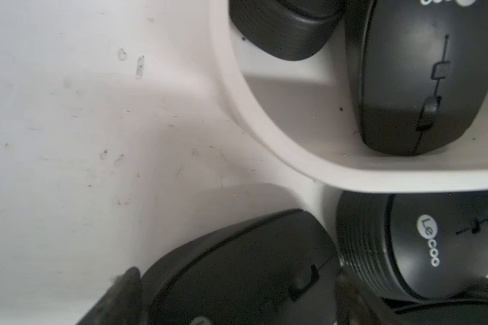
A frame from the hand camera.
the black mouse seen at (230, 304) up/down offset (gripper frame) (centimeters; use signs: + is up) = -1.1
the black mouse seen at (230, 304) lateral offset (centimeters; positive means right) = -0.3
the black mouse seen at (230, 304) distance from viewpoint (centimeters) = 9.7
